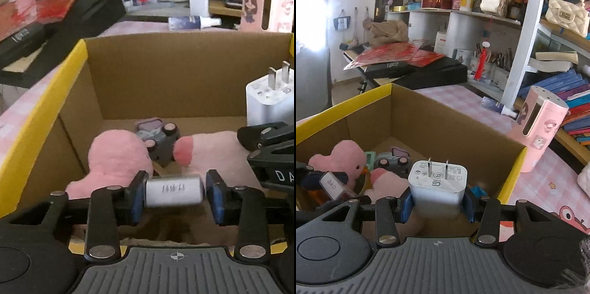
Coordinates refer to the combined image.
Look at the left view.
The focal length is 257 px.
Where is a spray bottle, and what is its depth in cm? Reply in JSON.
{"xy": [193, 22], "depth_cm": 53.0}
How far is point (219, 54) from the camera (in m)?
0.265
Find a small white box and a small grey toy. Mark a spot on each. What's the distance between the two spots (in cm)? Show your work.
Small white box: at (172, 190), depth ≈ 12.5 cm
Small grey toy: at (158, 135), depth ≈ 24.6 cm
Difference in the image plane ≈ 2.4 cm
Depth difference = 24.6 - 12.5 = 12.1 cm
Total distance = √(difference in the image plane² + depth difference²) = √(2.4² + 12.1²) = 12.3 cm
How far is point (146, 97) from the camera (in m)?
0.302
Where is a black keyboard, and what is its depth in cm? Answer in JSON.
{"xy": [57, 28], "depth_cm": 51.2}
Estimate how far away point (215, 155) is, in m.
0.179
